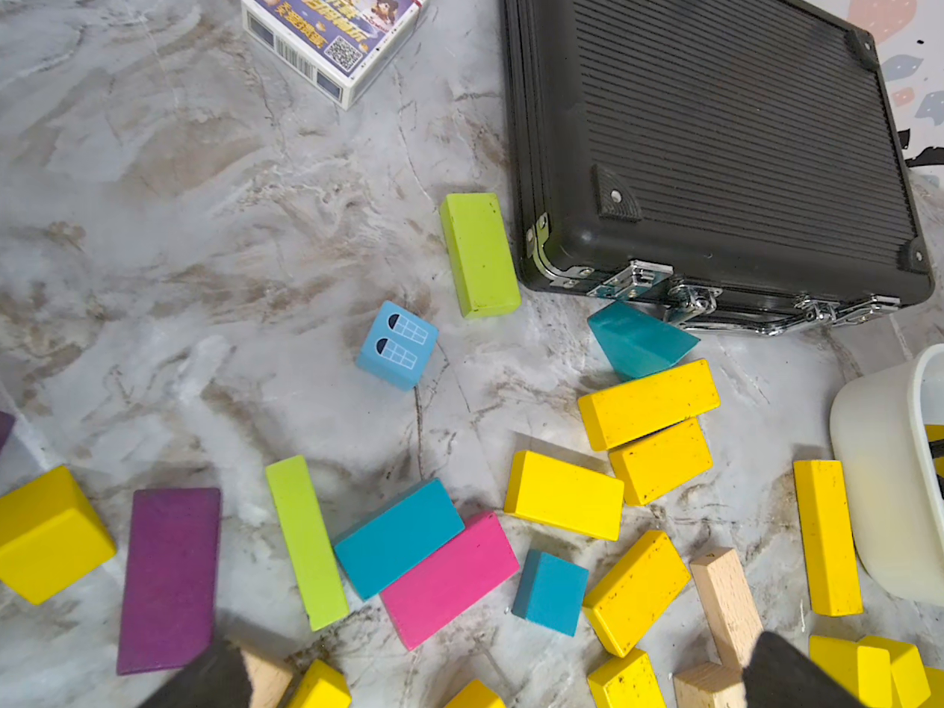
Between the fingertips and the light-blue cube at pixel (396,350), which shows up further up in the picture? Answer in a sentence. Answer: The light-blue cube at pixel (396,350) is further up in the picture.
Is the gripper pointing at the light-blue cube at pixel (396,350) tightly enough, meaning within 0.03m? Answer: no
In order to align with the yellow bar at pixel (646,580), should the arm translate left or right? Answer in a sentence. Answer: For alignment with the yellow bar at pixel (646,580), the direction of travel is right.
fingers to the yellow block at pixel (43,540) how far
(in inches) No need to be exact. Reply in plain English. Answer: Straight-line range from the fingertips to the yellow block at pixel (43,540): 7in.
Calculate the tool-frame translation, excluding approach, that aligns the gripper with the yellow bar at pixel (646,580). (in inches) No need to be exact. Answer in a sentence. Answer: Aligning the claw with the yellow bar at pixel (646,580) in the gripper's own frame takes 3in right and 5in down.
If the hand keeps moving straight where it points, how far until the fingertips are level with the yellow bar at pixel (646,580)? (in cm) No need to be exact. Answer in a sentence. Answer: The remaining forward travel before the fingers are even with the yellow bar at pixel (646,580) is 13cm.
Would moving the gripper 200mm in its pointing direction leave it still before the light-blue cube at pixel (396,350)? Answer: no
